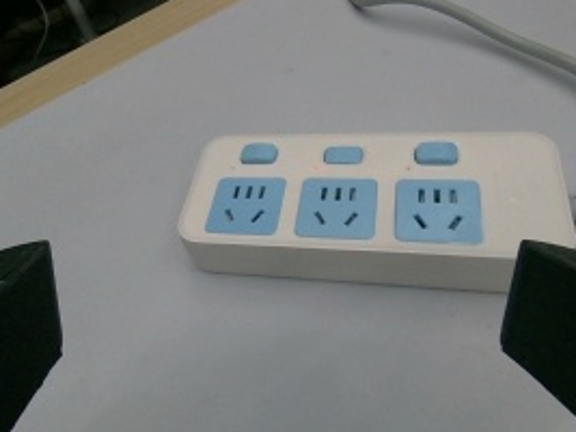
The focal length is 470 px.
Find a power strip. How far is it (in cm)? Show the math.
Position in the image: (372, 208)
Opposite edges: (182, 212), (570, 212)
Span in pixels = 570 - 182 = 388 px
Actual span ≈ 16.6 cm
Depth = focal length · actual span / span in pixels = 470 · 16.6 / 388 = 20.1 cm
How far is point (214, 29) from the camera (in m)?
0.370
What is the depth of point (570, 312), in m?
0.080
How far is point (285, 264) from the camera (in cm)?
21.5
